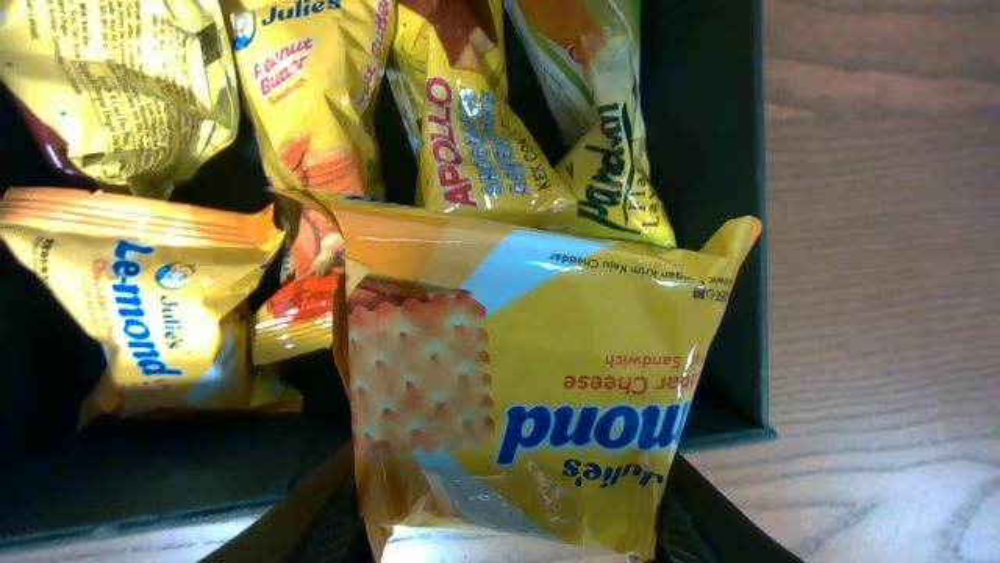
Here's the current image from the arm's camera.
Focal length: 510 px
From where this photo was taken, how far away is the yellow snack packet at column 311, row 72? About 138 mm
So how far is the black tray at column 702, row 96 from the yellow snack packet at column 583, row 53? About 38 mm
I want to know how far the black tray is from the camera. About 147 mm
